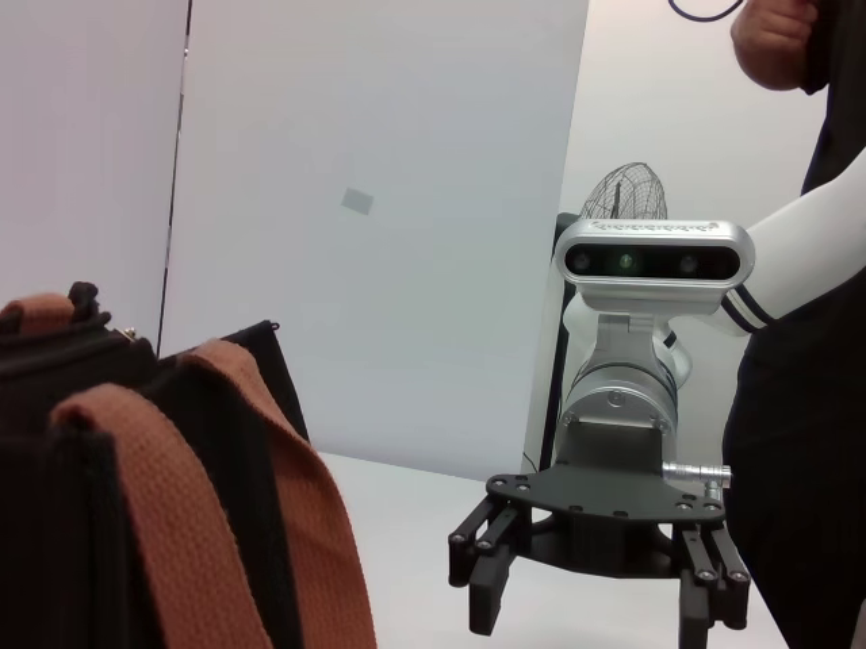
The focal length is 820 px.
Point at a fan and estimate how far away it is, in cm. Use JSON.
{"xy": [629, 192], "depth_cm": 218.0}
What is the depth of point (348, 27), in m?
0.80
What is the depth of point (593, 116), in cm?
217.0
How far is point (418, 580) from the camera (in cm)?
59.9
